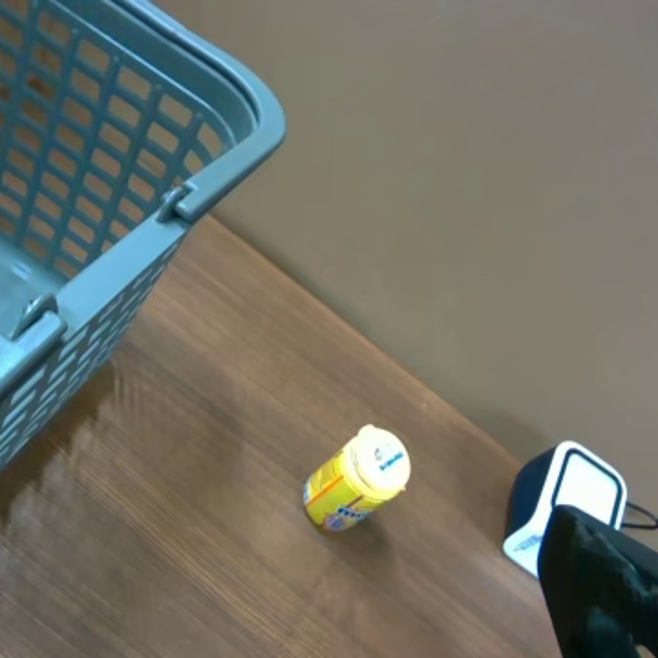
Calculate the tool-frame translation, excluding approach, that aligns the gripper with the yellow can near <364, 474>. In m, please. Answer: right by 0.094 metres; down by 0.238 metres
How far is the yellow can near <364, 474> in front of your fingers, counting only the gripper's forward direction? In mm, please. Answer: around 302 millimetres
